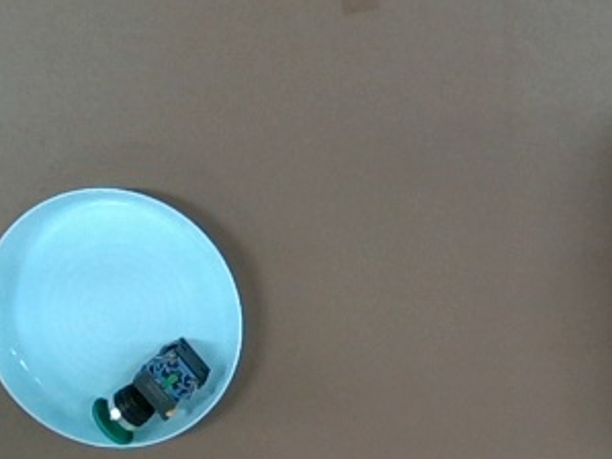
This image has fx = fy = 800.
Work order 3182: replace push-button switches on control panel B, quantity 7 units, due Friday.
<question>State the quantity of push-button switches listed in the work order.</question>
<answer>7 units.</answer>
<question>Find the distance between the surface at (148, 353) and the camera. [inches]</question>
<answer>22 inches</answer>
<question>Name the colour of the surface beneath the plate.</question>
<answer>Brown.</answer>
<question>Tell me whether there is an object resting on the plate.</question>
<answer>Yes, there is.</answer>
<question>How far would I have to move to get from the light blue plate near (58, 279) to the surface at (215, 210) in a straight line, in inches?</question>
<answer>5 inches</answer>
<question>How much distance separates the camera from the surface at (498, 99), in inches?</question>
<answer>21 inches</answer>
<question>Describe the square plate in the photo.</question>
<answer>The plate isn't square; it is round with a raised rim.</answer>
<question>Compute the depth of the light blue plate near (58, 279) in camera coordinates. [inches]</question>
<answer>22 inches</answer>
